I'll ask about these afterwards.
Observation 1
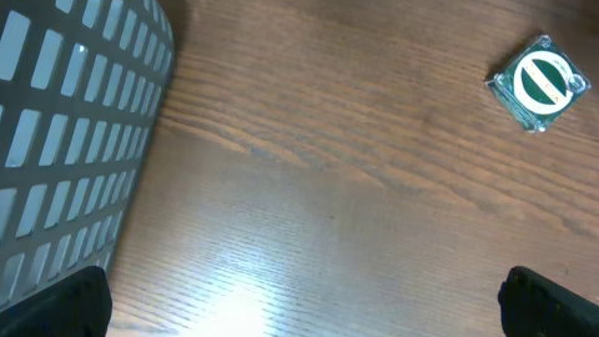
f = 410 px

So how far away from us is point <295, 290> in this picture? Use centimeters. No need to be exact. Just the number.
38
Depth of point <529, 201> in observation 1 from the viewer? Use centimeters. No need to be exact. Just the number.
38
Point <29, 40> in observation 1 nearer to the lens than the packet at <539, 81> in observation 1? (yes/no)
Yes
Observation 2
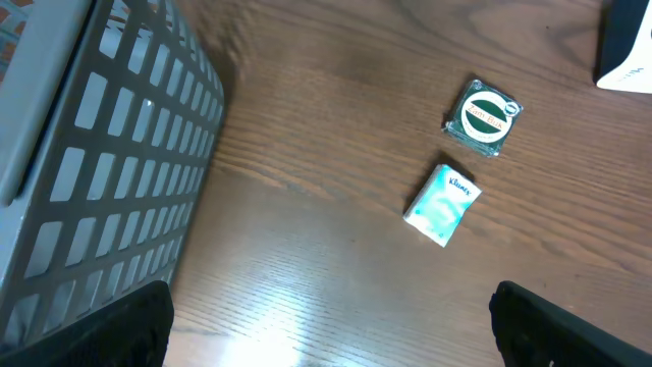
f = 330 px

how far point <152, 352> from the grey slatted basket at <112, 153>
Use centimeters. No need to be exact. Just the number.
14
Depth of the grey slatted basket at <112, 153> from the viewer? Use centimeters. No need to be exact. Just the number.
18
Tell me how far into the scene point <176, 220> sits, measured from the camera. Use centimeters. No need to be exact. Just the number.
32
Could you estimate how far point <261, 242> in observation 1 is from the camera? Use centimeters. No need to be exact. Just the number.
38
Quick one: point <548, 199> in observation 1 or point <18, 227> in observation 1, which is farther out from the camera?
point <548, 199> in observation 1
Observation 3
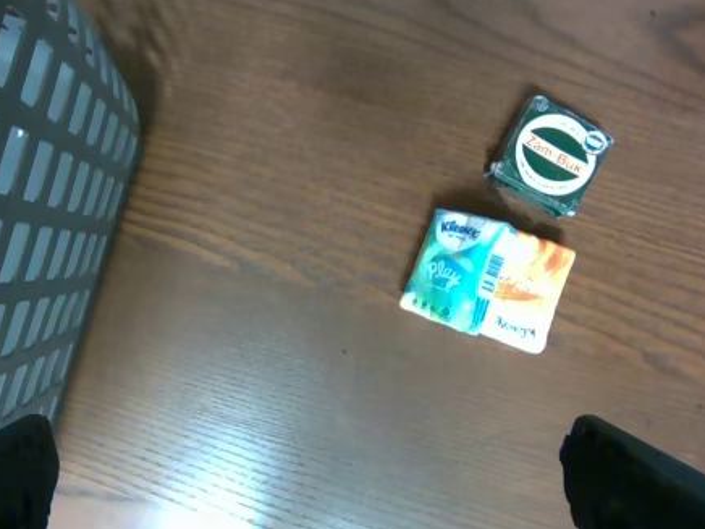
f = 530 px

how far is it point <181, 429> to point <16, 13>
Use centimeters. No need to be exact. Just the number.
28
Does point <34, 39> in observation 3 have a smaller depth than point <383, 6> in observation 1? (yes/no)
Yes
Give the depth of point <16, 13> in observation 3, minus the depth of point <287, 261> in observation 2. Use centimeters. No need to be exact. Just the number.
-20
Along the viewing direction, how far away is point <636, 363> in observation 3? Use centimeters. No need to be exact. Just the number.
40
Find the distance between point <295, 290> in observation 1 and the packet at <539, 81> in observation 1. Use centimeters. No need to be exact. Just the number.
28
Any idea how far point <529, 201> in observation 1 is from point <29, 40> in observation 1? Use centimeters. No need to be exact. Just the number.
40
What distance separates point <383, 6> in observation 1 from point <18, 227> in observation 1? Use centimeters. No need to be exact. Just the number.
34
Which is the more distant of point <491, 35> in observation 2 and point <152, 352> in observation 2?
point <491, 35> in observation 2
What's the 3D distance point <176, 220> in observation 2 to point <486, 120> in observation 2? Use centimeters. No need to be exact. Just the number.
34
